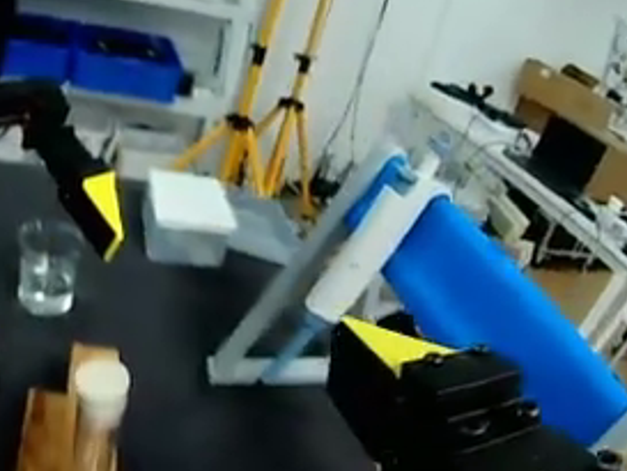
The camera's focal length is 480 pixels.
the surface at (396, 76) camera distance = 2.75 m.
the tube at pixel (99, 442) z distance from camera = 0.17 m.
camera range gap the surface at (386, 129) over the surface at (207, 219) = 2.33 m.
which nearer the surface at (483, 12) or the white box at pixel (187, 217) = The white box at pixel (187, 217).
